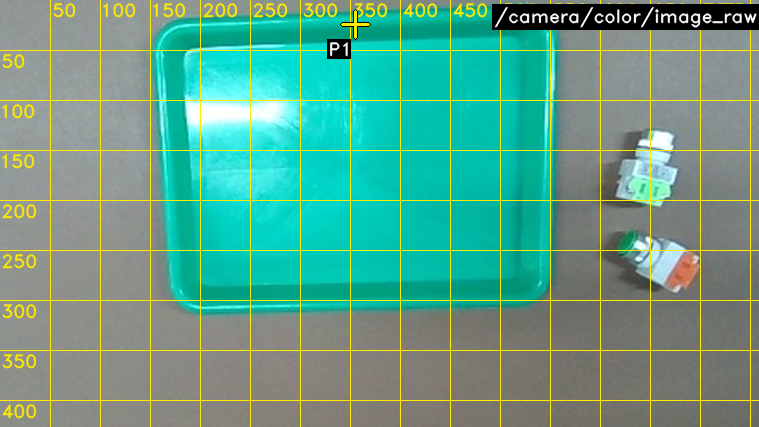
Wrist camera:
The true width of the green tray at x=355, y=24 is thirteen inches.
